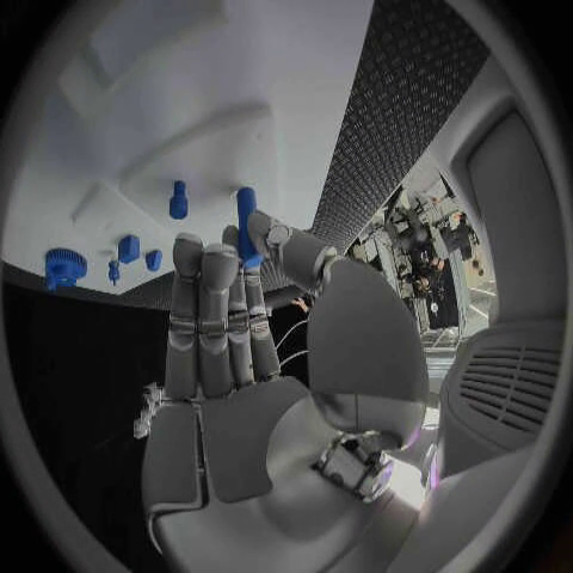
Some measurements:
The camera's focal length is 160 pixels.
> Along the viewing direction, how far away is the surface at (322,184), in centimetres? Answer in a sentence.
The depth of the surface at (322,184) is 14.7 centimetres.
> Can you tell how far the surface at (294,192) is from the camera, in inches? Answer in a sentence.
The surface at (294,192) sits 5.9 inches from the camera.
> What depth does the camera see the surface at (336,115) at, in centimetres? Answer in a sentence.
The surface at (336,115) sits 8.1 centimetres from the camera.
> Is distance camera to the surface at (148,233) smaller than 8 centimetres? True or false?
False.
